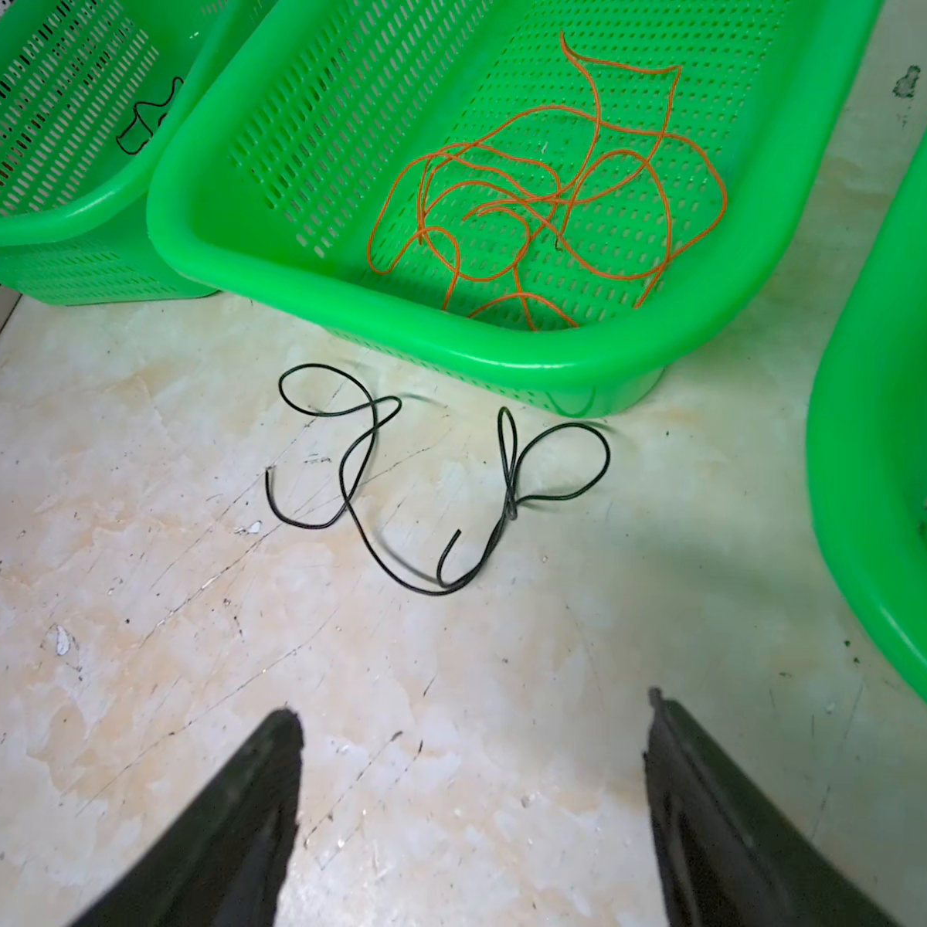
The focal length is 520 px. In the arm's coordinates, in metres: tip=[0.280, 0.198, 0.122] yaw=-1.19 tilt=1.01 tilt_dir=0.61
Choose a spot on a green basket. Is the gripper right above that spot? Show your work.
Green basket: at (351, 85)
Where the gripper would land: (571, 758)
Gap right in the picture ≈ -0.088 m
Gap up in the picture ≈ 0.321 m
Picture right, in the arm's axes = (cos(yaw), sin(yaw)) = (cos(-1.19), sin(-1.19)) = (0.372, -0.928)
Picture up, in the arm's axes = (-sin(yaw), cos(yaw)) = (0.928, 0.372)
Move = gap right × picture right + gap up × picture up = -0.088 × (0.372, -0.928) + 0.321 × (0.928, 0.372) = (0.265, 0.201) m
Target = tip + move = (0.280, 0.198) + (0.265, 0.201) = (0.545, 0.399) m
Distance to move = √(0.265² + 0.201²) = 0.333 m
Lined up (within 0.02 m)? 0.333 ≥ 0.02, so no
